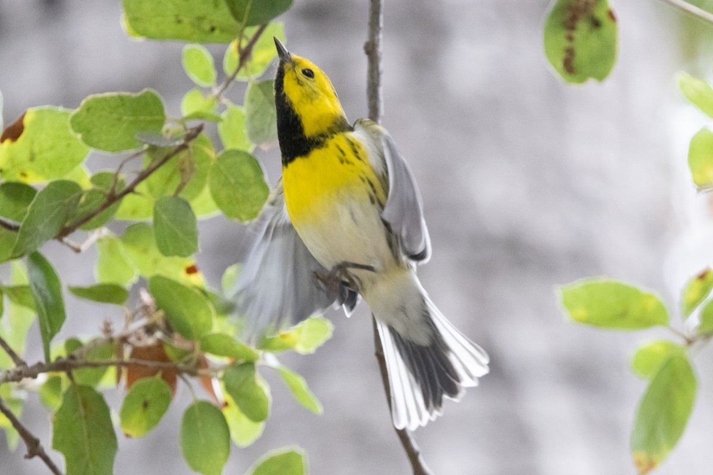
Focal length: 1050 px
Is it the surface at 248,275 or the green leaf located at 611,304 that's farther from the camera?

The surface at 248,275.

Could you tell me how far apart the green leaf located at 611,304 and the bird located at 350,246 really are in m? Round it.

Roughly 0.08m.

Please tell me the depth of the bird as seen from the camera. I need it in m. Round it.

Roughly 0.33m.

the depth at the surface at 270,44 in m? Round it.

Roughly 0.32m.

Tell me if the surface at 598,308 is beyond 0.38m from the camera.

No.

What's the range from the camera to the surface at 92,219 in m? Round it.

Roughly 0.30m.

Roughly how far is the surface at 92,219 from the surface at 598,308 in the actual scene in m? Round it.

Roughly 0.15m.

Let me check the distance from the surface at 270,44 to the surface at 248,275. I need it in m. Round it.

Roughly 0.08m.

